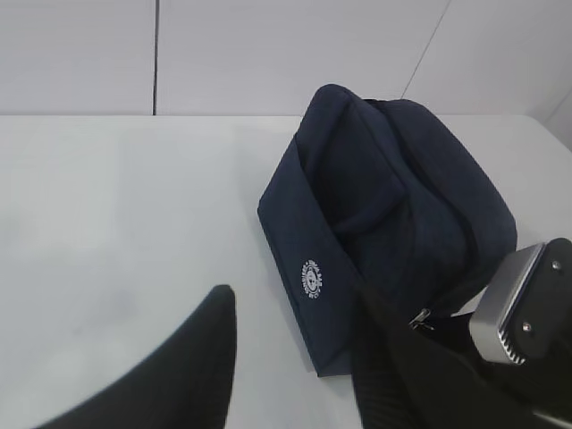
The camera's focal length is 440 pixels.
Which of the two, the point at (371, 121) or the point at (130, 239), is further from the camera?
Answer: the point at (130, 239)
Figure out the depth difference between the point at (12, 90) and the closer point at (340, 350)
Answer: 14.4 cm
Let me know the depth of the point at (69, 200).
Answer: 46.3 cm
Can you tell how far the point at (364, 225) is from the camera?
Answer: 34.8 cm
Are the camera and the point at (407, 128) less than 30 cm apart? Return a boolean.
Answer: false
